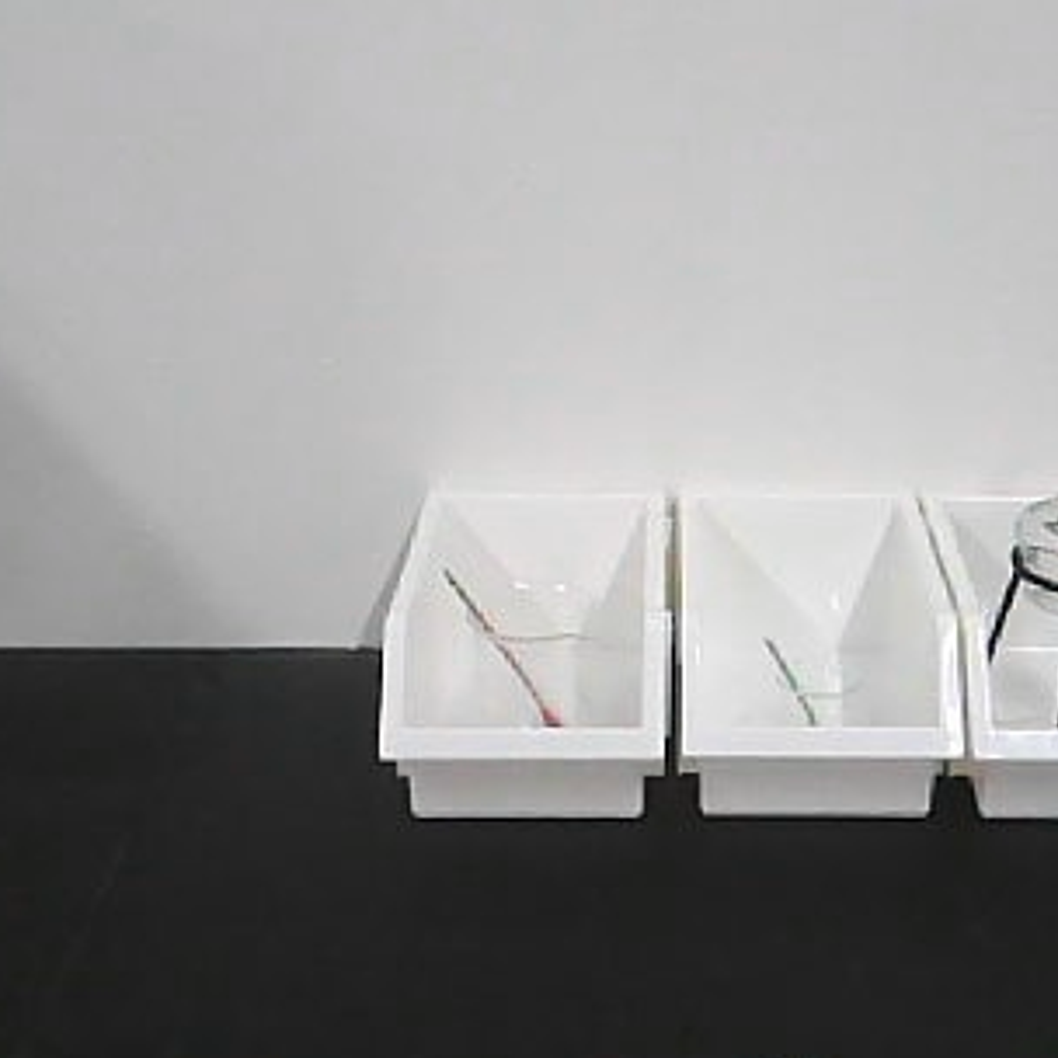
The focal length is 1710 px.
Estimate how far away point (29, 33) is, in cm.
99.8
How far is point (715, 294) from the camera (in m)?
1.056
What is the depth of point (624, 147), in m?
1.019
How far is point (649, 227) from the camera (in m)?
1.040
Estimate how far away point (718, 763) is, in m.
0.932
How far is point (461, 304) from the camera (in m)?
1.054
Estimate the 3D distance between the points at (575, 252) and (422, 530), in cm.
20.3
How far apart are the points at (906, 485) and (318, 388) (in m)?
0.379
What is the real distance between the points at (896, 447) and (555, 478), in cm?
22.0
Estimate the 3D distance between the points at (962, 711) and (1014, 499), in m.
0.223
